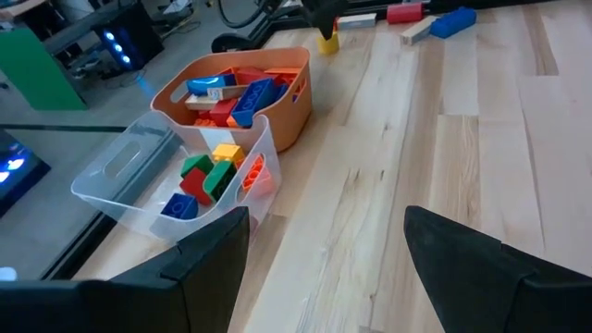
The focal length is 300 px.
Input: For the long blue block seen at <198, 84> and the red block seen at <191, 184>, which is closer to the gripper's fingertips?
Output: red block
Input: Is the small green block seen at <218, 178> to the left or right of the gripper in the image?
Output: left
Input: To get to the small green block seen at <218, 178>, what vertical direction in the photo does the long blue block seen at <198, 84> need to move in?
Output: down
Input: How must the red block seen at <191, 184> translate in the camera frame (left/right, up/down, forward/back) to arrive where the bigger blue block seen at <181, 208> is? Use inches. Count right and down and forward as positive.
Output: +0, +1, -1
